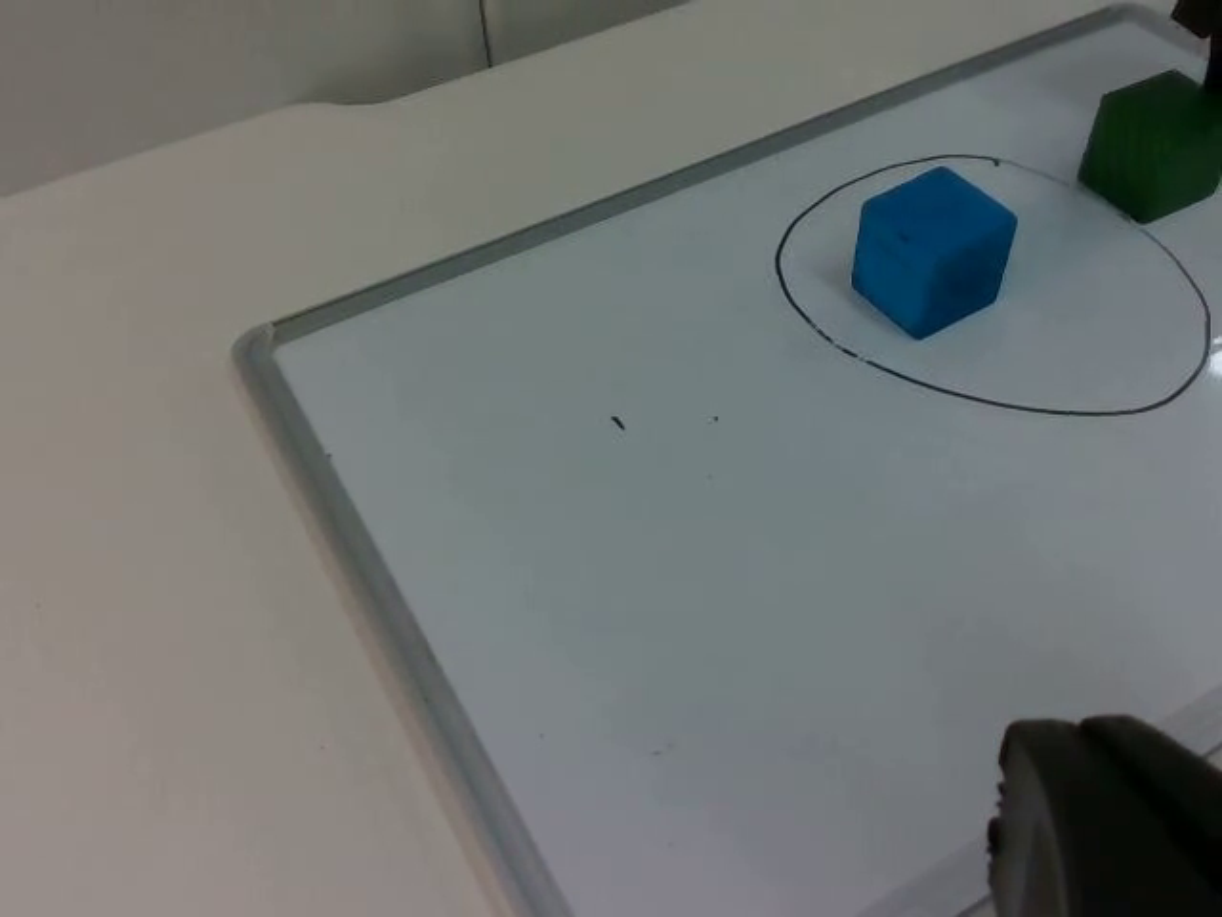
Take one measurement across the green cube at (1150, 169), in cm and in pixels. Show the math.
Physical size ≈ 7.5 cm
Endpoints: (1150, 77), (1150, 222)
Apparent size = 222 − 77 = 145 px
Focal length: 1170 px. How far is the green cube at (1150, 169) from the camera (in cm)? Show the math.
Distance from the camera = focal length × physical size / apparent size = 1170 × 7.5 / 145 = 60.5 cm
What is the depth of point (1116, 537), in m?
0.472
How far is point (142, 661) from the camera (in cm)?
45.7
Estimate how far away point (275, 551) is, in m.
0.490
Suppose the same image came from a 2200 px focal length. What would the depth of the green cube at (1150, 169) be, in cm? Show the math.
Distance from the camera = focal length × physical size / apparent size = 2200 × 7.5 / 145 = 113.8 cm
